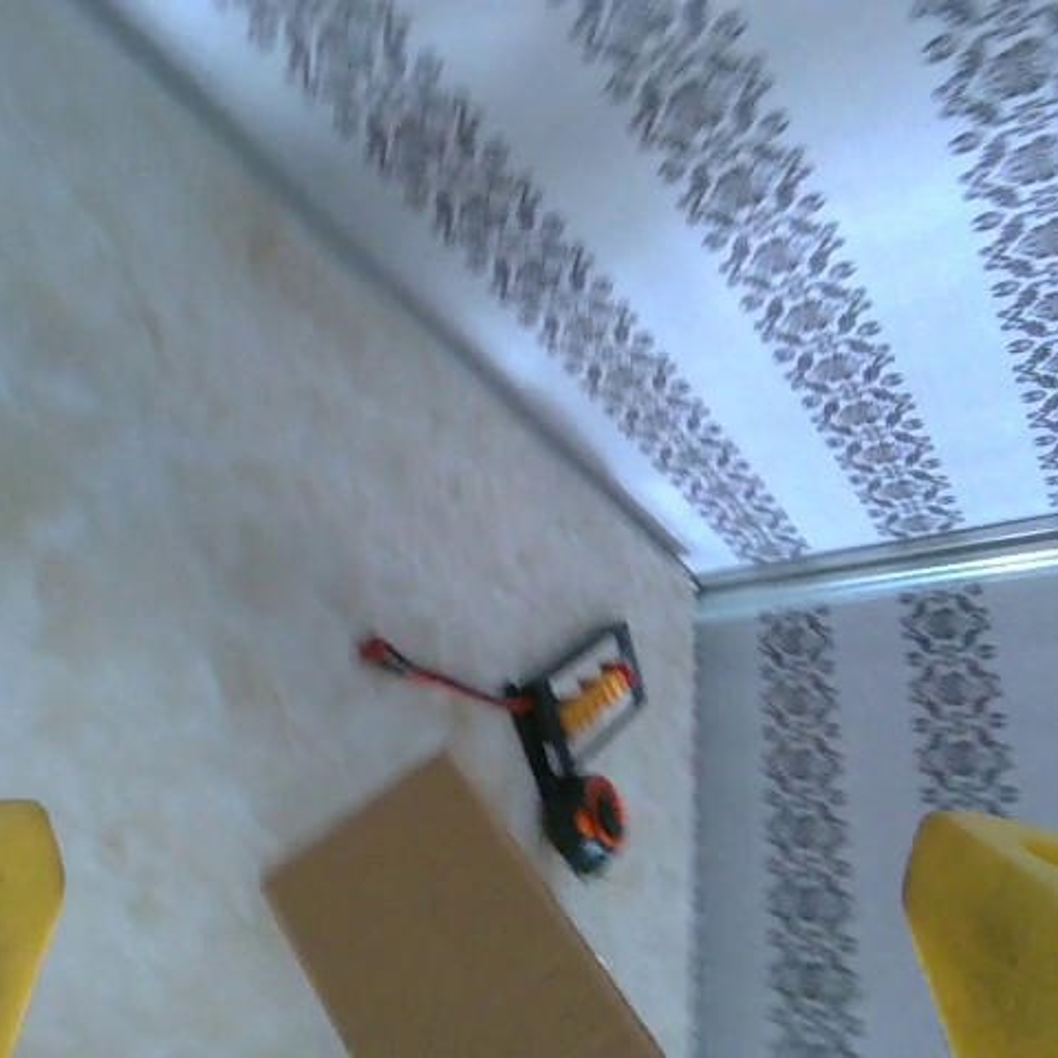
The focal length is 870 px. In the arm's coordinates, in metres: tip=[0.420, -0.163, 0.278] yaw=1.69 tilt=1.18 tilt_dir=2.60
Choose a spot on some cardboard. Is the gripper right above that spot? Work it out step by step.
Cardboard: at (437, 948)
Where the gripper would land: left of the image
Offset right in the image ≈ 0.075 m
Offset up in the image ≈ -0.017 m
Image right, in the arm's axes = (cos(yaw), sin(yaw)) = (cos(1.69), sin(1.69)) = (-0.119, 0.993)
Image up, in the arm's axes = (-sin(yaw), cos(yaw)) = (-0.993, -0.119)
Move = offset right × image right + offset up × image up = 0.075 × (-0.119, 0.993) + (-0.017) × (-0.993, -0.119) = (0.008, 0.076) m
New position = tip + move = (0.420, -0.163) + (0.008, 0.076) = (0.428, -0.087) m
Distance to move = √(0.008² + 0.076²) = 0.076 m
Lined up (within 0.02 m)? 0.076 ≥ 0.02, so no
